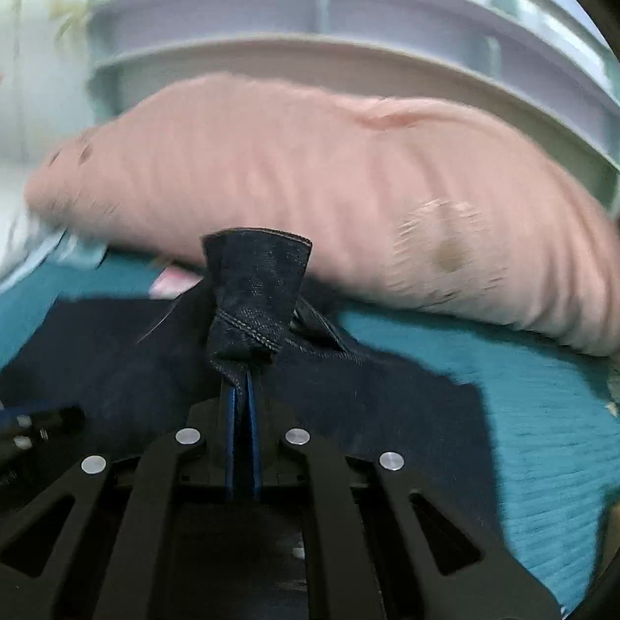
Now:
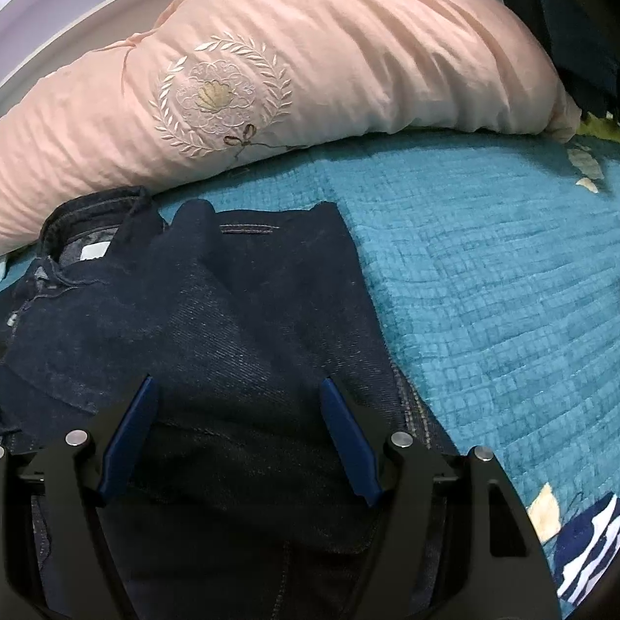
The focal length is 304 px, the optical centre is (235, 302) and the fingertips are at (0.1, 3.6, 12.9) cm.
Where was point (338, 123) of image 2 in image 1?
[500, 316]
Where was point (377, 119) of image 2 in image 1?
[520, 322]
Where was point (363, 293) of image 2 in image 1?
[488, 469]
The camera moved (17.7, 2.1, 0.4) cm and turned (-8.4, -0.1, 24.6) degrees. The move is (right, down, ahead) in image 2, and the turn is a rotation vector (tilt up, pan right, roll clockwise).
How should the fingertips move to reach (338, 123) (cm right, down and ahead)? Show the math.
Same point in image 1: (500, 316)
Lens distortion: too large to triangulate
Depth by eye ≈ 23.5 cm
Right of the camera ≈ 9.5 cm
Down from the camera ≈ -16.6 cm
From the fingertips = (right, down, depth) - fingertips = (9.5, -16.6, 23.5) - (0.1, 3.6, 12.9) = (9.4, -20.2, 10.6) cm
Would the fingertips close on that exact spot? no
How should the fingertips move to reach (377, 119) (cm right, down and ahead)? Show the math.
Same point in image 1: (520, 322)
Lens distortion: too large to triangulate
Depth by eye ≈ 22.7 cm
Right of the camera ≈ 13.4 cm
Down from the camera ≈ -17.4 cm
From the fingertips = (right, down, depth) - fingertips = (13.4, -17.4, 22.7) - (0.1, 3.6, 12.9) = (13.3, -21.0, 9.8) cm
Would the fingertips close on that exact spot? no
